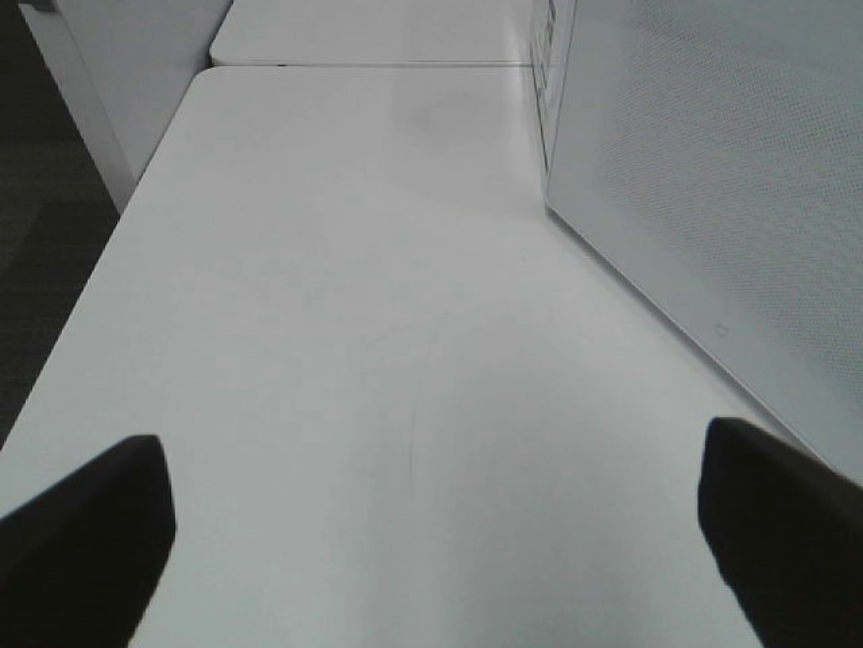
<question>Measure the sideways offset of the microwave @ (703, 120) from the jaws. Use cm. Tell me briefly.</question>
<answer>Best guess: 15.4 cm right.</answer>
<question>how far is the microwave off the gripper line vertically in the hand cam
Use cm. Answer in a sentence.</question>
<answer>I'd say 3.1 cm up.</answer>
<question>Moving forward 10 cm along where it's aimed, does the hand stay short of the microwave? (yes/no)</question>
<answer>Yes.</answer>
